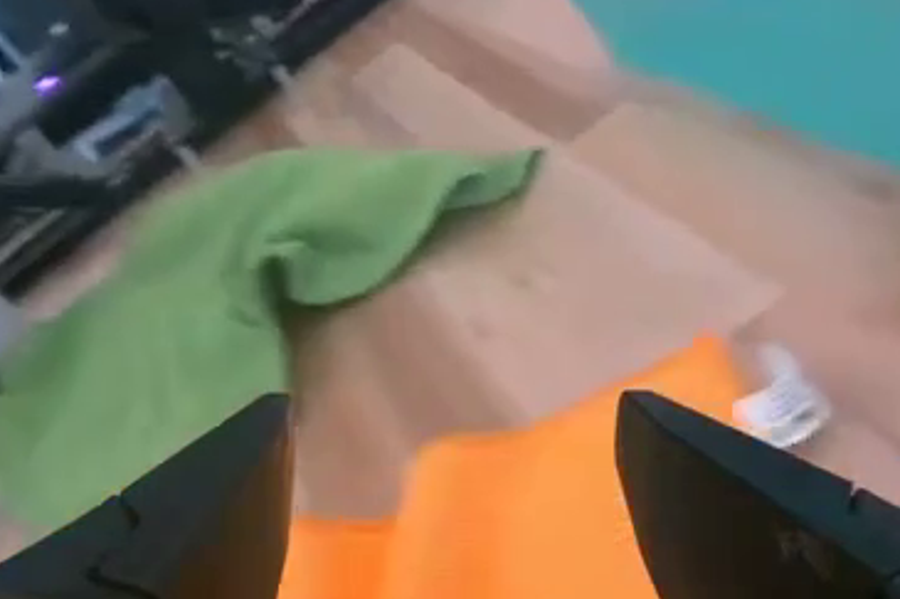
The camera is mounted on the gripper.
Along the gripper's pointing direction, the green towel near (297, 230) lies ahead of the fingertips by 299 mm.
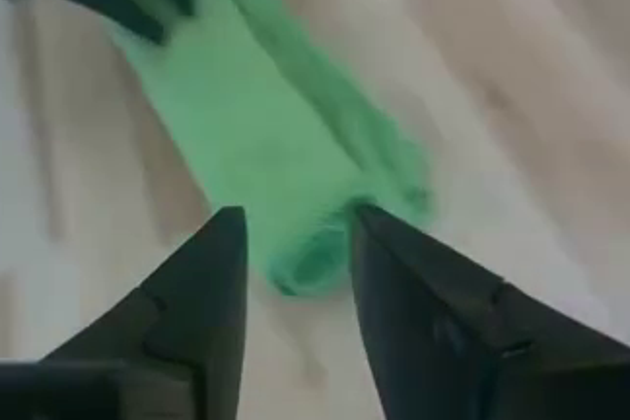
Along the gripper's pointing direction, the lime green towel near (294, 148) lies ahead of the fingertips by 116 mm.
